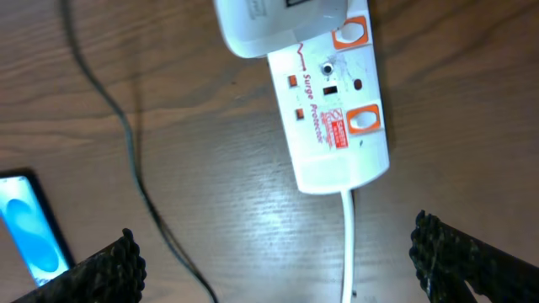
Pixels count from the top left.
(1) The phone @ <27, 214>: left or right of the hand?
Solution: left
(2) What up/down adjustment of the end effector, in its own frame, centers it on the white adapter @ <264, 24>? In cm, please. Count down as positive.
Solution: -7.2
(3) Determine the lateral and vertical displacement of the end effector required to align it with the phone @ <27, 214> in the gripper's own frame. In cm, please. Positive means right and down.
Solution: -28.1, 12.8
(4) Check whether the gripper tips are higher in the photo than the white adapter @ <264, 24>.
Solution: no
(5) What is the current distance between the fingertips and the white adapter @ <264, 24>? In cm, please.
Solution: 10.8
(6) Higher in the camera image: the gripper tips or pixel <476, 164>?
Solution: pixel <476, 164>
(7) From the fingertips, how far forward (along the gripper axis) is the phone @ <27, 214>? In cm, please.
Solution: 18.3
